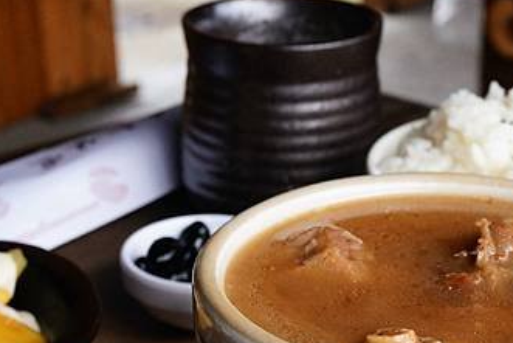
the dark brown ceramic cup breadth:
9.0cm.
